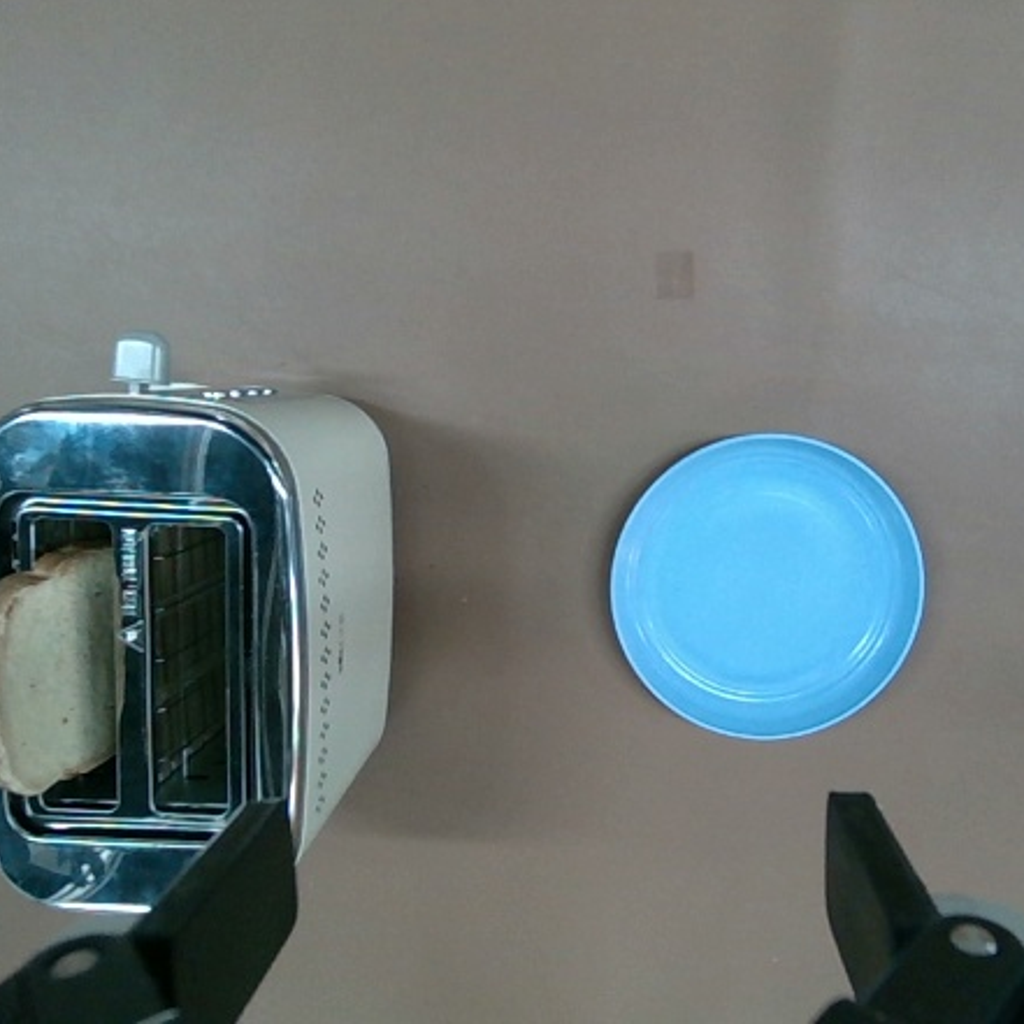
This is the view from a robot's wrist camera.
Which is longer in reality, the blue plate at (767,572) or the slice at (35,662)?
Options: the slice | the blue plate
the blue plate

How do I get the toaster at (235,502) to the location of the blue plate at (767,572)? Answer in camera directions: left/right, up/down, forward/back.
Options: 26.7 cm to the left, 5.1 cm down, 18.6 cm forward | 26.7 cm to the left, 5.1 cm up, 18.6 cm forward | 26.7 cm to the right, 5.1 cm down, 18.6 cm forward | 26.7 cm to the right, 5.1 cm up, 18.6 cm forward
26.7 cm to the right, 5.1 cm down, 18.6 cm forward

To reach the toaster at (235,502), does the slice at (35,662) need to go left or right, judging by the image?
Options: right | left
right

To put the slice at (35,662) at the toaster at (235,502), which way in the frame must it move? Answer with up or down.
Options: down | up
up

